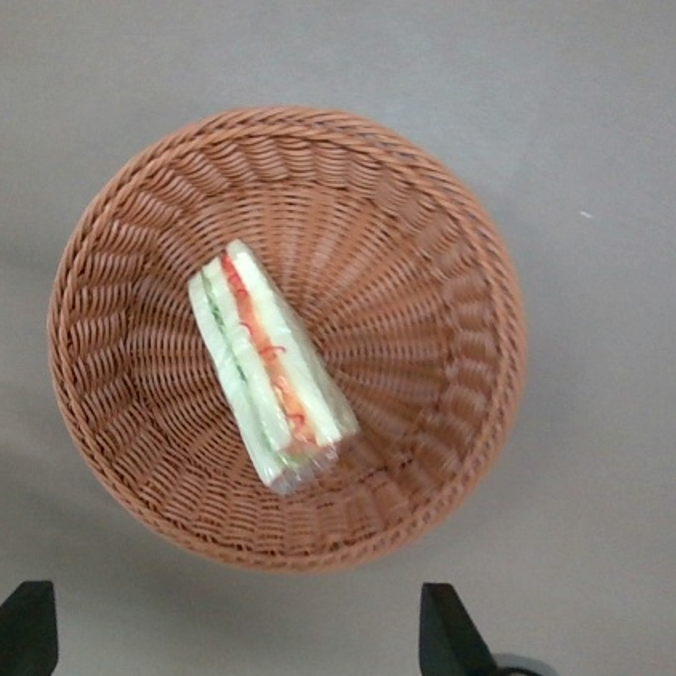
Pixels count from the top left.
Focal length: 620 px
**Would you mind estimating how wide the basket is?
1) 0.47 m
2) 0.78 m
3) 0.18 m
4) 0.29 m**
4

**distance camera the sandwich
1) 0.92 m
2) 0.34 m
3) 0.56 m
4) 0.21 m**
2

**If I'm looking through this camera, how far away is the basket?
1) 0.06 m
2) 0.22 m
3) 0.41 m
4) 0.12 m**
3

